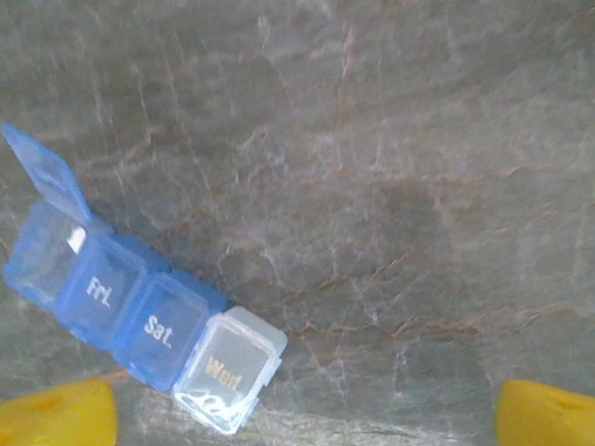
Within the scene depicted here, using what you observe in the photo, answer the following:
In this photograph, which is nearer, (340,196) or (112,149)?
(340,196)

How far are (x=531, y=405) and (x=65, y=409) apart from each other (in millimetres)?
80

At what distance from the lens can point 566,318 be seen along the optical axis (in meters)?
0.16

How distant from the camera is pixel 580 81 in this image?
0.519 ft

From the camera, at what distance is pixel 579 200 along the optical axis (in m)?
0.16

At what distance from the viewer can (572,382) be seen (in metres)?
0.16

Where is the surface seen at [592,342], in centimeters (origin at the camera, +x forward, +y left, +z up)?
(15.9, -10.5, -4.2)

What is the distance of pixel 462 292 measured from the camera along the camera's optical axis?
6.63 inches

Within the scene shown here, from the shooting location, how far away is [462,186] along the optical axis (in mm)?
167

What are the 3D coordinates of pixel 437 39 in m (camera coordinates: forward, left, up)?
(0.168, -0.051, 0.067)

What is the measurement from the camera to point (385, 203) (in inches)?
6.84

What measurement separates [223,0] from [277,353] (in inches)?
5.51

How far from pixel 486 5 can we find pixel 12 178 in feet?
0.69

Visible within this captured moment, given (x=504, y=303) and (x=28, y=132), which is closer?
(x=504, y=303)

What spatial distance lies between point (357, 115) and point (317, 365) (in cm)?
9.9

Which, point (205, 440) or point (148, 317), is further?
point (205, 440)

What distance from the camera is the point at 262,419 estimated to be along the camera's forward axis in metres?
0.19

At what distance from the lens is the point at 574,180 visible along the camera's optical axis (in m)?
0.16

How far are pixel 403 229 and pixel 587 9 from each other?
0.10 m

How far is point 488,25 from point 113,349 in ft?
0.60

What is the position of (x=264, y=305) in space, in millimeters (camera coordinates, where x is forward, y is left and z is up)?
(185, 13, -33)
